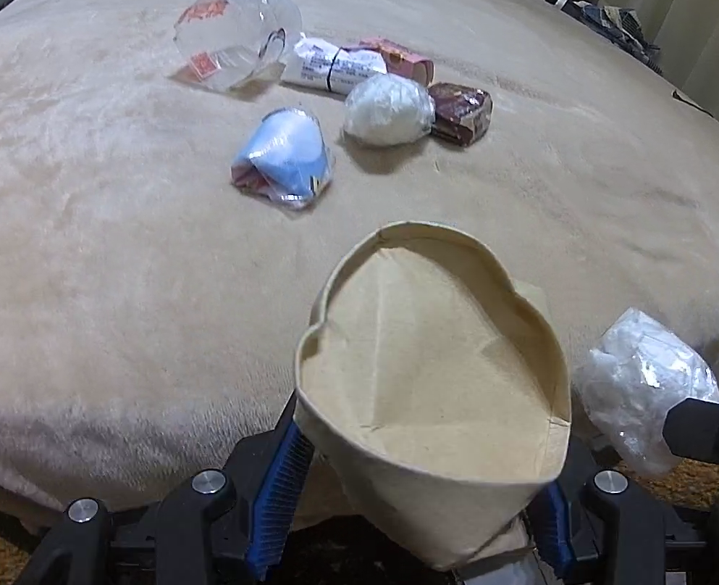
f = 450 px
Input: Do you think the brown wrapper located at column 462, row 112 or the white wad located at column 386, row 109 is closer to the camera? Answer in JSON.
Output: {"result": "white wad"}
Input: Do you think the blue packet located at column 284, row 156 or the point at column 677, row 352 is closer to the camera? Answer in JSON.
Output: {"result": "point at column 677, row 352"}
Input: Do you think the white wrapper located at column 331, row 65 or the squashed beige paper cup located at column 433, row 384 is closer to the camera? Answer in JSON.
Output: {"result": "squashed beige paper cup"}
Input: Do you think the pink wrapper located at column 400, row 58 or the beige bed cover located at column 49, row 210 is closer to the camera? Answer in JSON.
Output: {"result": "beige bed cover"}
